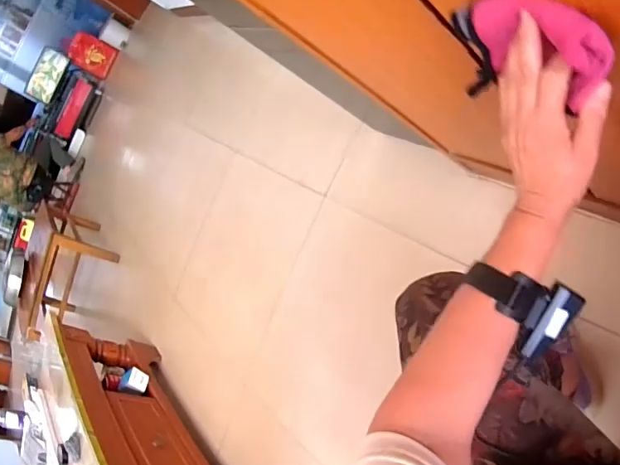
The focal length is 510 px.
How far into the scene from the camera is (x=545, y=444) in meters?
0.460

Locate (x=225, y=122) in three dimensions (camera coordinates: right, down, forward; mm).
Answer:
(-359, -433, 2033)

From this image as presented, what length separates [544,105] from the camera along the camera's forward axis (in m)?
0.335

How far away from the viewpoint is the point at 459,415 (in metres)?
0.363

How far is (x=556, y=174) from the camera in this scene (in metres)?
0.349

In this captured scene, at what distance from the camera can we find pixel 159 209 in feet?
7.596

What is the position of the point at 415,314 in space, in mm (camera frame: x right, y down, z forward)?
(109, 87, 528)

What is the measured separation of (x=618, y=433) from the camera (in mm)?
708

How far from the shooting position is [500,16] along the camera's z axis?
0.330 meters

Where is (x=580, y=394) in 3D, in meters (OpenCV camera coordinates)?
(0.431, 0.276, 0.729)

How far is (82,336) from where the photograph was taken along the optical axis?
1.685m

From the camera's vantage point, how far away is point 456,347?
0.371m
